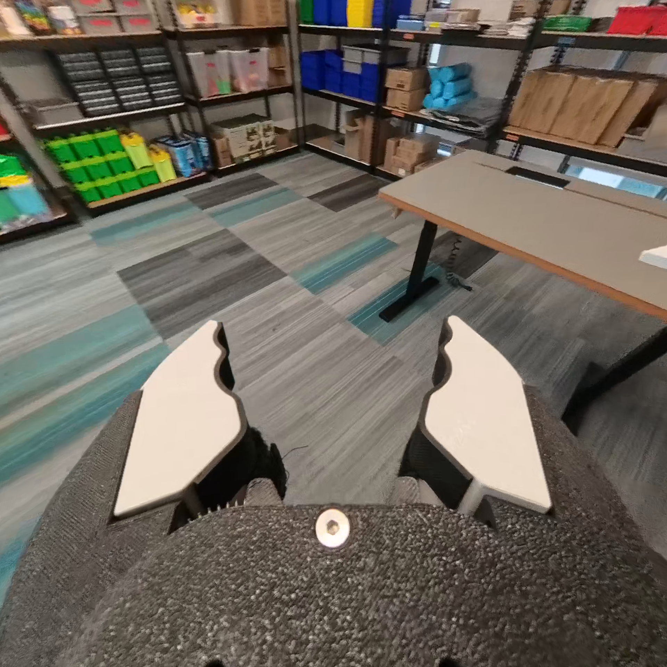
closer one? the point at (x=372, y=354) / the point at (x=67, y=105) the point at (x=372, y=354)
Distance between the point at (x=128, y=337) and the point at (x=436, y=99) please 3.26 meters
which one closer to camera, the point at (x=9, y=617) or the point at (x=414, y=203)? the point at (x=9, y=617)
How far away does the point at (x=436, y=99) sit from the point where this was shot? 2.62 meters
